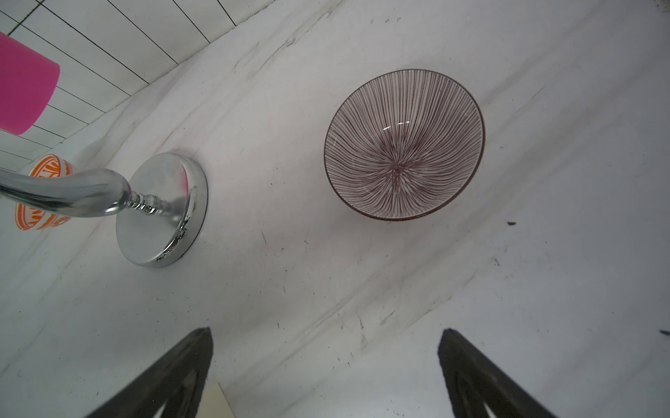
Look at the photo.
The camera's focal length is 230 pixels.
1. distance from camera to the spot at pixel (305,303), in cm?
Roughly 23.0 cm.
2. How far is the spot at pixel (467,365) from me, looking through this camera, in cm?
I'd estimate 7.8 cm.
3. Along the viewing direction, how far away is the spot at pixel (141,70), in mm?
The camera is 425 mm from the spot at pixel (141,70).
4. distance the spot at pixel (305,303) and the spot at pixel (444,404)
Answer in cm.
Somewhere around 13.2 cm.
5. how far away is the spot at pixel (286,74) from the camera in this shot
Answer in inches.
About 12.4 in.
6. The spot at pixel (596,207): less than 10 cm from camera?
no
